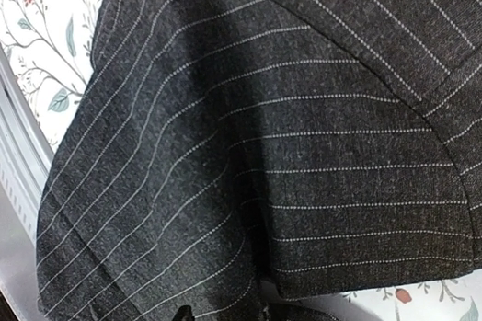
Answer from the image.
1. how much further does the gripper need to advance to be level with the pinstriped cloth at 295,117
Use centimeters.
3.1 centimeters.
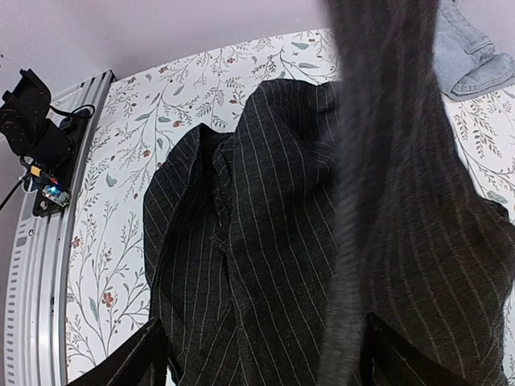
2. how much further does the gripper need to advance to be level with the pinstriped cloth at 238,211
Use centimeters.
12.4 centimeters.
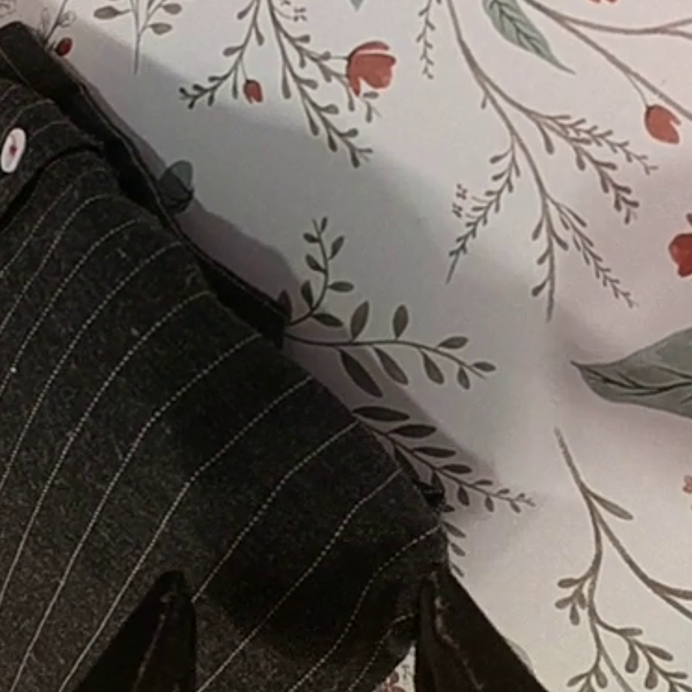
3. how much further does the gripper need to advance to be level with the pinstriped cloth at 99,433
Use centimeters.
2.9 centimeters.
